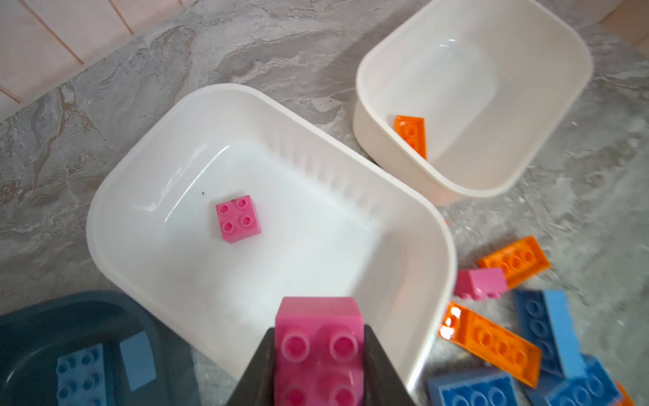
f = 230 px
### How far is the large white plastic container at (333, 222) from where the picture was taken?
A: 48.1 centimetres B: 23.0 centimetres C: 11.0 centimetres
B: 23.0 centimetres

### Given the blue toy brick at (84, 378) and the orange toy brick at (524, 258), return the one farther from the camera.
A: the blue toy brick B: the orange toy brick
B: the orange toy brick

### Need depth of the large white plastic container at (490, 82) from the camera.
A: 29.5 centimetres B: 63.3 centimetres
A: 29.5 centimetres

